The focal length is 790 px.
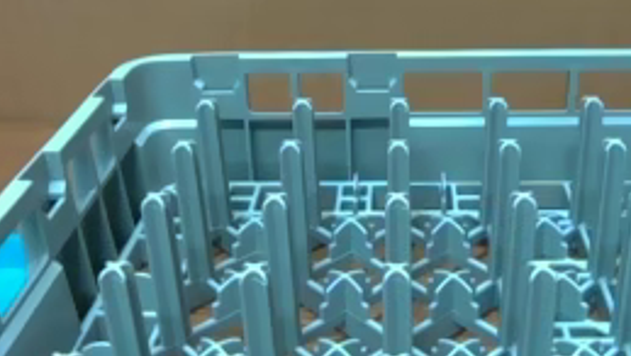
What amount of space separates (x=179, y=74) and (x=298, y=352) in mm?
195

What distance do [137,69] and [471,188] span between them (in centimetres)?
21.0

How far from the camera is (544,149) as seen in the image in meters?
0.47

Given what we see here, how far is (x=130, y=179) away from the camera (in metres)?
0.47

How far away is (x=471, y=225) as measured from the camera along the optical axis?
46.0 centimetres

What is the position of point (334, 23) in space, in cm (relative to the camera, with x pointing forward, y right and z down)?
(59.5, 1.6, -11.7)

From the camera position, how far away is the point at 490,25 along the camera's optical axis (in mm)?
578

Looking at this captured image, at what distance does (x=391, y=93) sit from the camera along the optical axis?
0.47 meters

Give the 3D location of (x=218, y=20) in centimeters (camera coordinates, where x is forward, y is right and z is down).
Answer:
(60.8, -7.3, -12.0)

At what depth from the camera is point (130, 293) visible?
32.2 centimetres

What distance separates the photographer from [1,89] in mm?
670

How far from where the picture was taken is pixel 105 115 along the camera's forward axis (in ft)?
1.41

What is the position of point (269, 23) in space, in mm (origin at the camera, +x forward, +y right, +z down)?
(603, -34, -118)

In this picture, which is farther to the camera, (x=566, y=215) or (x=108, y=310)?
(x=566, y=215)

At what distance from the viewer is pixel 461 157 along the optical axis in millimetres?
473

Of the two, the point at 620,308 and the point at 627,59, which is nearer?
the point at 620,308

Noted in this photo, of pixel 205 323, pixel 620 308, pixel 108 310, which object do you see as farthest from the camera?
pixel 205 323

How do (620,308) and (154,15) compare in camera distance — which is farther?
(154,15)

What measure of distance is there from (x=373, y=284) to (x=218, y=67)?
16.4 cm

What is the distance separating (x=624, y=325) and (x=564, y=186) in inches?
5.14

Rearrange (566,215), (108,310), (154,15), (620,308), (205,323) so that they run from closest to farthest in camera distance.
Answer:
(108,310), (620,308), (205,323), (566,215), (154,15)

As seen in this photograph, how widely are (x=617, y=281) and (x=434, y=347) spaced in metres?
0.10

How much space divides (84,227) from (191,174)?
0.06m
